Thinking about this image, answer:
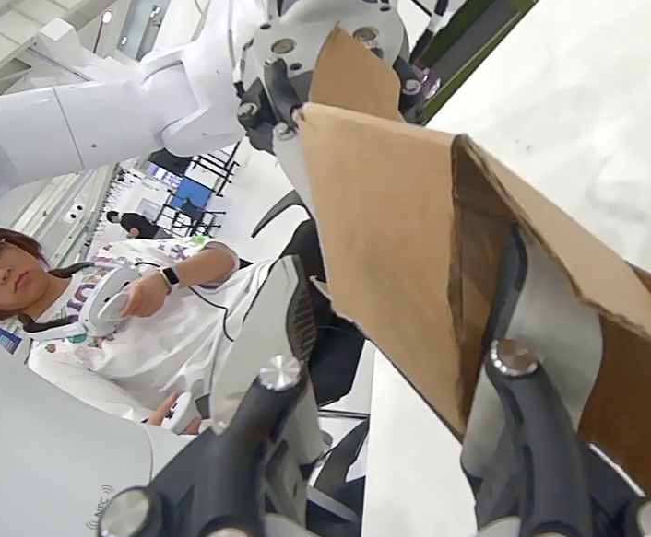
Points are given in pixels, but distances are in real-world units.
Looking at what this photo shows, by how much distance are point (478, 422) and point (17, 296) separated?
1091mm

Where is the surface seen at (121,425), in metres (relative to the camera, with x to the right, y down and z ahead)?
(-0.218, 0.166, 0.509)

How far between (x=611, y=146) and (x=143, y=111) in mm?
466

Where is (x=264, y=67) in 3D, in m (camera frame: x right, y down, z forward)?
(-0.028, -0.089, 0.198)

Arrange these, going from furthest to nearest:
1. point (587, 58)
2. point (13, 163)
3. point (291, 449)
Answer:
point (13, 163) > point (587, 58) > point (291, 449)

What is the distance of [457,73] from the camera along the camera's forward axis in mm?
897

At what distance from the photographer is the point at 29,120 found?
1.565 ft

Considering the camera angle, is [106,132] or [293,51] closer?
[293,51]

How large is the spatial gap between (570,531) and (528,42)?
52.2 cm

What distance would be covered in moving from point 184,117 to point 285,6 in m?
0.30

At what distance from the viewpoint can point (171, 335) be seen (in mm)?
995

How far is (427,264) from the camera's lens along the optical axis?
0.10 meters

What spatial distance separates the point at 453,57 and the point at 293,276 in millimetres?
1083

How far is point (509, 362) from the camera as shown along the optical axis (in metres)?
0.07

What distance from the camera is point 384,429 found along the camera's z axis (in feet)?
1.42

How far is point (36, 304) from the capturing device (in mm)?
996

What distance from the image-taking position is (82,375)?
3.175 ft

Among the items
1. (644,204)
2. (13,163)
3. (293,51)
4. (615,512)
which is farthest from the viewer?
(13,163)

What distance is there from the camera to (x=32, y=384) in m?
0.45

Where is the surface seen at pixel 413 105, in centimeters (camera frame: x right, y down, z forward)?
(3.8, -7.5, 19.3)

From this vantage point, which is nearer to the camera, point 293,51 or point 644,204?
point 293,51

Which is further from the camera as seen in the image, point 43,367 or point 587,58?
point 43,367

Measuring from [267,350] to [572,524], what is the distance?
0.06 meters
